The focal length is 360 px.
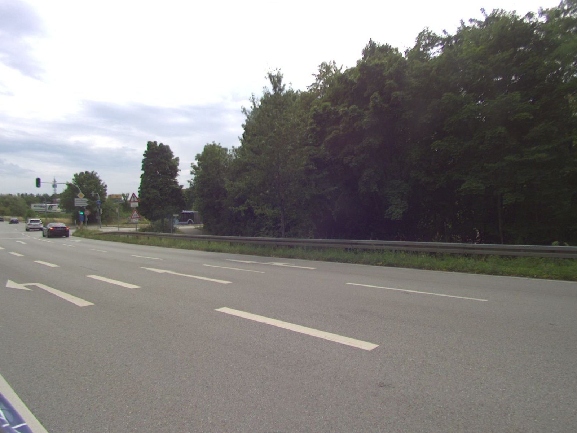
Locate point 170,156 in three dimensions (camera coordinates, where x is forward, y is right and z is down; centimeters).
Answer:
(4453, -1478, -734)

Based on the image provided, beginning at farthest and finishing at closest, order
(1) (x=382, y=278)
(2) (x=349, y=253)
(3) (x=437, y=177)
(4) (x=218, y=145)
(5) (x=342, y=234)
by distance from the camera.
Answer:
(4) (x=218, y=145)
(5) (x=342, y=234)
(3) (x=437, y=177)
(2) (x=349, y=253)
(1) (x=382, y=278)

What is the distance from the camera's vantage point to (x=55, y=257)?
1655cm

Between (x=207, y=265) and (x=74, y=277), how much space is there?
433 cm

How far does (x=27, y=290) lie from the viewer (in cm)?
778

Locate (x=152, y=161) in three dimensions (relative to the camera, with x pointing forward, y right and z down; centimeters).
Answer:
(4283, -1653, -649)

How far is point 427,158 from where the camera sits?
1787 cm

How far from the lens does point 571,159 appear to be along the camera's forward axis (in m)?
15.8

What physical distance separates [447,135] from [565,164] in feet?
16.4

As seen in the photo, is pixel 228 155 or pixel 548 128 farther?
pixel 228 155

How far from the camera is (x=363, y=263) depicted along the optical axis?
12804 millimetres

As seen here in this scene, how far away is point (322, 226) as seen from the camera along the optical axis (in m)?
26.2

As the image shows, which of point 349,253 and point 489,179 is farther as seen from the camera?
point 489,179

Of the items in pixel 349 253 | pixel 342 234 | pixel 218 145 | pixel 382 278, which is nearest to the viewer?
pixel 382 278

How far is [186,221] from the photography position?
247ft

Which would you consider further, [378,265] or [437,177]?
[437,177]

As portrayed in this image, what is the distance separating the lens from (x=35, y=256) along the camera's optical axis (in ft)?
55.6

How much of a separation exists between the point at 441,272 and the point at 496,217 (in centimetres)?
1198

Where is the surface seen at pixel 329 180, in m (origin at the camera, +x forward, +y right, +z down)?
(21.37, 2.41, -2.05)

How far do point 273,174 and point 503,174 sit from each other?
1042cm

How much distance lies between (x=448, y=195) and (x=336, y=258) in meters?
8.46

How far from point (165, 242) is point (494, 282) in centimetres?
2025

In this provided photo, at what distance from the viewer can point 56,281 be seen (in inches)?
352
